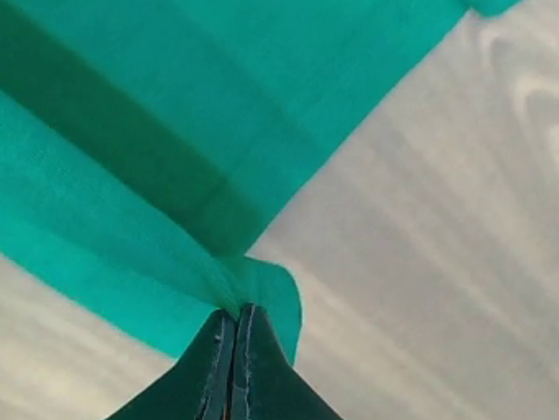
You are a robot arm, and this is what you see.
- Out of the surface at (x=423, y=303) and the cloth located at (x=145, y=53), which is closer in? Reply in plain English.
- That's the cloth located at (x=145, y=53).
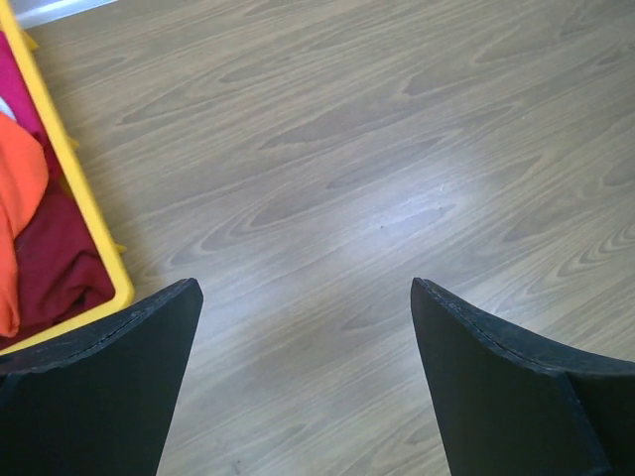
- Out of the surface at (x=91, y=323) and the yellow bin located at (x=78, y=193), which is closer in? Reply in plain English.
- That's the surface at (x=91, y=323).
